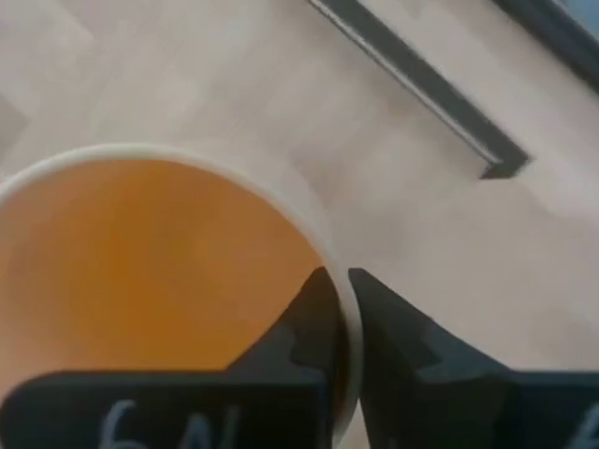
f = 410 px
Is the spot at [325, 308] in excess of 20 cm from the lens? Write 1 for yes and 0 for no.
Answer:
0
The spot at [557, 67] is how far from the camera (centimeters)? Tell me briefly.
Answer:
In camera coordinates, the spot at [557, 67] has a depth of 33.4 cm.
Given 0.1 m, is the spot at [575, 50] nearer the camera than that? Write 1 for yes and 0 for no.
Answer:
0
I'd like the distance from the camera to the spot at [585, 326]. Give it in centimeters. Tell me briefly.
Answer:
The camera is separated from the spot at [585, 326] by 34.7 cm.
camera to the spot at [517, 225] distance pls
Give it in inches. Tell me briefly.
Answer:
The distance between the lens and the spot at [517, 225] is 13.6 in.
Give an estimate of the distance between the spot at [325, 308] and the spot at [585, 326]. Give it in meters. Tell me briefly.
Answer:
The 3D distance between the spot at [325, 308] and the spot at [585, 326] comes to 0.370 m.
